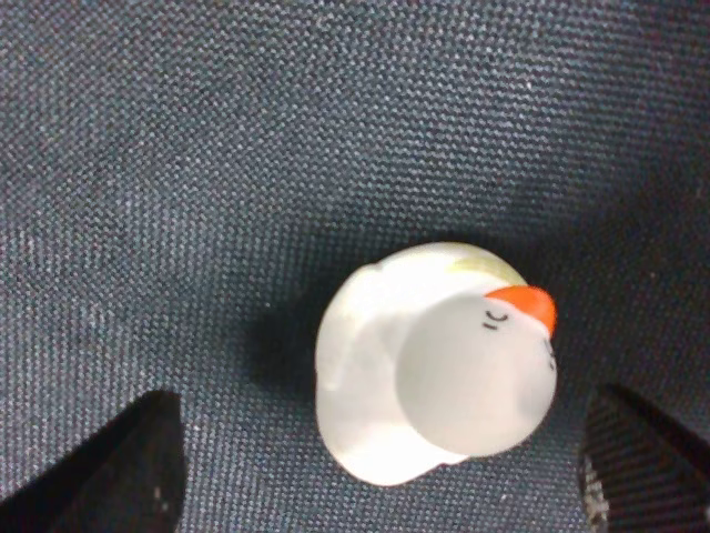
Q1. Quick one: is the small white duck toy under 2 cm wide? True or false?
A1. False

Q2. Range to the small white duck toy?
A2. I'd say 11.2 cm.

